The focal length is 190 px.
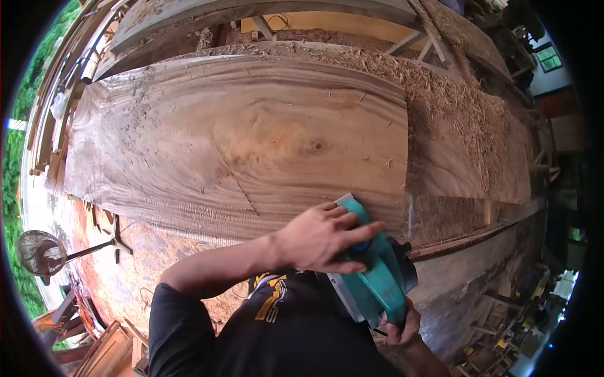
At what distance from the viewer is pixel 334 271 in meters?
0.262

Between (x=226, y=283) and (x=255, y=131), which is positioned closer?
(x=226, y=283)

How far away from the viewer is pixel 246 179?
370 millimetres

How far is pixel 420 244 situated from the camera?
1.382m

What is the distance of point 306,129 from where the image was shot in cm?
37.7

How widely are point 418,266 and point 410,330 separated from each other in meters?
1.437

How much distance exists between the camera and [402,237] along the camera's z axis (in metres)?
1.337

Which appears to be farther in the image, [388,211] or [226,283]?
[388,211]

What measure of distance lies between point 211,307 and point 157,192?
1421mm

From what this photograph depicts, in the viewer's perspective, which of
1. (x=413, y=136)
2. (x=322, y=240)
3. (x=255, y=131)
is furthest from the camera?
(x=413, y=136)

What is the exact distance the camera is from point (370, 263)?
278 millimetres

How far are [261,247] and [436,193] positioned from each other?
0.483 metres

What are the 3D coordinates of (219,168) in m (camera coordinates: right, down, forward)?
(-0.158, -0.047, 0.367)

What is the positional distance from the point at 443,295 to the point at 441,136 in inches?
78.66

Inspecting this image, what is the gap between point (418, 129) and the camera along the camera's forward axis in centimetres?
43.5

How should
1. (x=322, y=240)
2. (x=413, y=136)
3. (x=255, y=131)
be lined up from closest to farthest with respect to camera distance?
(x=322, y=240)
(x=255, y=131)
(x=413, y=136)

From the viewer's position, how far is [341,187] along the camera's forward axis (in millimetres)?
380

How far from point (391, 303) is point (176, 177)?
1.524ft

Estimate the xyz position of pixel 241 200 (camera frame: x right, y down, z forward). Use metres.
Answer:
(-0.112, 0.017, 0.371)

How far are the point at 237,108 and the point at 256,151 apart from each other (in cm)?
10.7

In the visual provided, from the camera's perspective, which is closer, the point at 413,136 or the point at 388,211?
the point at 388,211

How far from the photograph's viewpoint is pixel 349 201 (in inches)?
14.13

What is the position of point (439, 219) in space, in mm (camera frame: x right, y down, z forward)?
(1270, 252, 1387)
